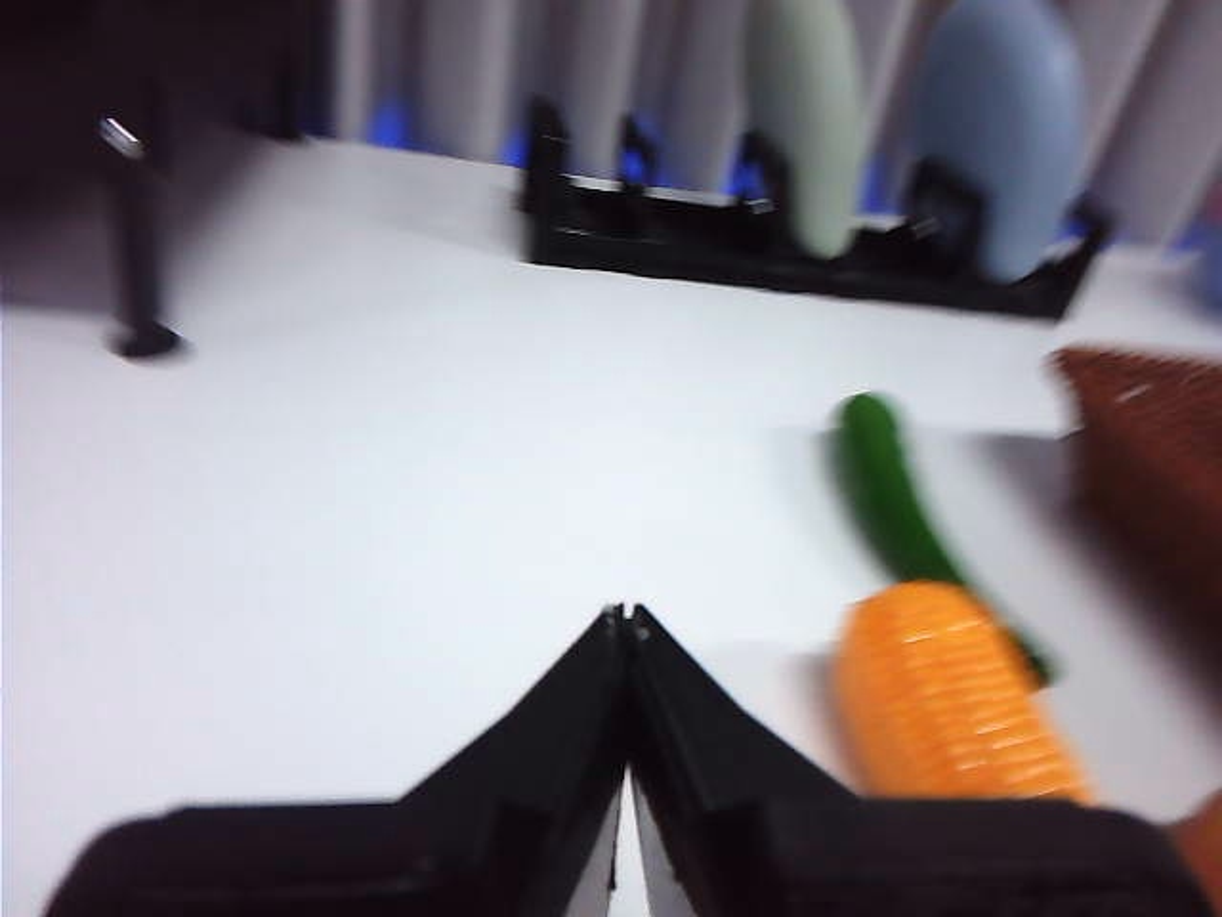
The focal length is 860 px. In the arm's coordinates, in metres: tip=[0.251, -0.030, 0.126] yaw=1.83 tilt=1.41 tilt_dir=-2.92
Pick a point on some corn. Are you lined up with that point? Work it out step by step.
Corn: pixel (955, 696)
Spot straight below the gripper: below the image
Gap right in the image ≈ 0.103 m
Gap up in the image ≈ 0.067 m
Image right, in the arm's axes = (cos(yaw), sin(yaw)) = (cos(1.83), sin(1.83)) = (-0.256, 0.967)
Image up, in the arm's axes = (-sin(yaw), cos(yaw)) = (-0.967, -0.256)
Move = gap right × image right + gap up × image up = 0.103 × (-0.256, 0.967) + 0.067 × (-0.967, -0.256) = (-0.091, 0.082) m
Target = tip + move = (0.251, -0.030) + (-0.091, 0.082) = (0.160, 0.052) m
Length of the move = √((-0.091)² + 0.082²) = 0.122 m
Lined up (within 0.02 m)? 0.122 ≥ 0.02, so no
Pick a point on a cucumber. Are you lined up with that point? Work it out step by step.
Cucumber: pixel (898, 509)
Spot straight below the gripper: below the image
Gap right in the image ≈ 0.132 m
Gap up in the image ≈ 0.194 m
Image right, in the arm's axes = (cos(yaw), sin(yaw)) = (cos(1.83), sin(1.83)) = (-0.256, 0.967)
Image up, in the arm's axes = (-sin(yaw), cos(yaw)) = (-0.967, -0.256)
Move = gap right × image right + gap up × image up = 0.132 × (-0.256, 0.967) + 0.194 × (-0.967, -0.256) = (-0.221, 0.078) m
Target = tip + move = (0.251, -0.030) + (-0.221, 0.078) = (0.030, 0.048) m
Length of the move = √((-0.221)² + 0.078²) = 0.234 m
Lined up (within 0.02 m)? 0.234 ≥ 0.02, so no
